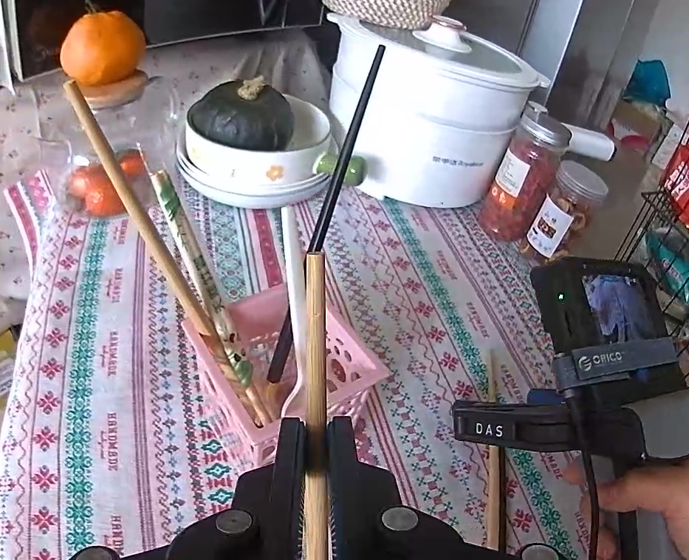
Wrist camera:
The surface at (113, 226) appears at a camera distance of 0.402 m.
Weighing the surface at (639, 230) against the surface at (623, 350) for camera distance, the nearer is the surface at (623, 350).
The surface at (382, 454) appears at a camera distance of 0.296 m.
The segment joining the surface at (113, 226) and the surface at (540, 196) has a length of 0.450 m.
Measured from the camera, the closer of the surface at (540, 196) and the surface at (255, 329) is the surface at (255, 329).
In camera coordinates, the surface at (591, 215) has a depth of 0.435 m.
